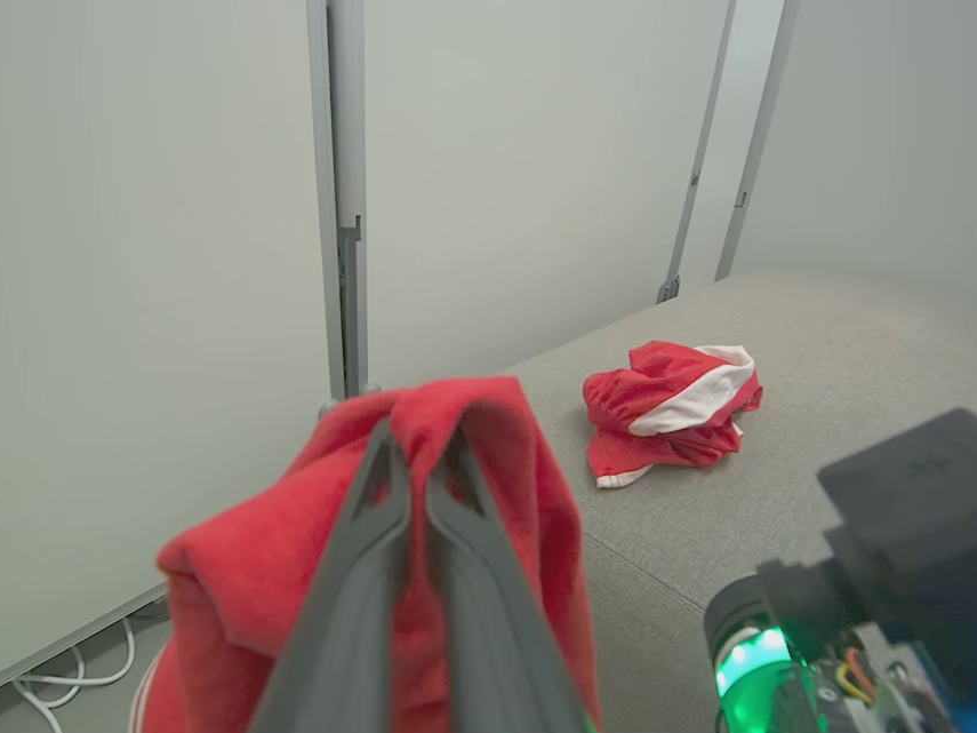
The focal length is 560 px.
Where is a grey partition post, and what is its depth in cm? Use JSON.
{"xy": [779, 61], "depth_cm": 119.1}
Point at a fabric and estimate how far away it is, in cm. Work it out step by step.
Position in the image: (663, 404)
Edges: (596, 424), (759, 384)
Apparent size = sqrt((759 - 596)**2 + (424 - 384)**2) = 168 px
True size ~ 14.1 cm
Depth = focal length * true size / apparent size = 560 * 14.1 / 168 = 47.0 cm
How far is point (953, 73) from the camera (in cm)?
98.4
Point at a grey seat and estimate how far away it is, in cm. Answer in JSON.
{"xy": [875, 356], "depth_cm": 69.7}
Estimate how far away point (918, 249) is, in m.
1.118
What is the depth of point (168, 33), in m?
0.517
